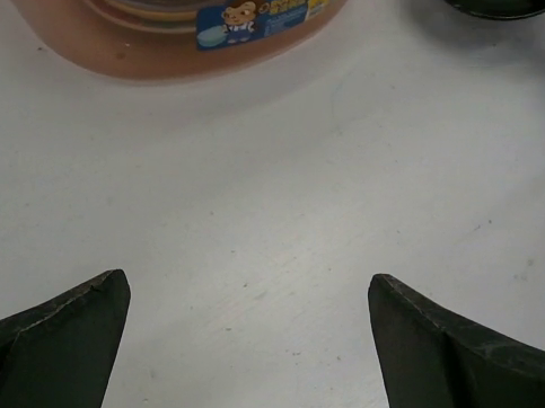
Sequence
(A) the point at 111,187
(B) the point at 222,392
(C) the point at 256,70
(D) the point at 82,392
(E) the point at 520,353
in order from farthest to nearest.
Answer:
(C) the point at 256,70, (A) the point at 111,187, (B) the point at 222,392, (D) the point at 82,392, (E) the point at 520,353

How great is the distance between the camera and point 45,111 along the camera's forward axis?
409mm

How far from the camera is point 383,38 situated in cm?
46.7

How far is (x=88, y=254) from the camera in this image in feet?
1.183

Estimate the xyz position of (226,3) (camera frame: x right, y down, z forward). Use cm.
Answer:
(-3.5, -15.1, 34.4)

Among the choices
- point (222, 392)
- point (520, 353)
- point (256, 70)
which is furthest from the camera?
point (256, 70)

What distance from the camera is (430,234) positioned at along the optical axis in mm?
387

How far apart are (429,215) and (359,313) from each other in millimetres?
111

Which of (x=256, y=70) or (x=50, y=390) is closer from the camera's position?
(x=50, y=390)

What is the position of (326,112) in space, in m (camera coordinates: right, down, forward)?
(0.051, -0.087, 0.428)

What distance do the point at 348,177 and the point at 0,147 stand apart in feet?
1.027

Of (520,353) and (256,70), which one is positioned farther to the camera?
(256,70)

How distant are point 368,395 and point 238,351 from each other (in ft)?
0.346

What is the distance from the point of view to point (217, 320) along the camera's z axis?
0.347m

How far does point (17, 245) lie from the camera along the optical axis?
0.359 meters

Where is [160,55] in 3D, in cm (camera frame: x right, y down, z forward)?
(-10.0, -13.2, 40.1)

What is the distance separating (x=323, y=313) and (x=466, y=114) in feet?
0.800

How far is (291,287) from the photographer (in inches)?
14.21

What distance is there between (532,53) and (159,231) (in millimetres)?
419

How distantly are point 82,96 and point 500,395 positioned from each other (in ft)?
1.416

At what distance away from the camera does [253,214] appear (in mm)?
384

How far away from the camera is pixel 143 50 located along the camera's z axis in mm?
397

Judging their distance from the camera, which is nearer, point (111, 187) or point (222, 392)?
point (222, 392)
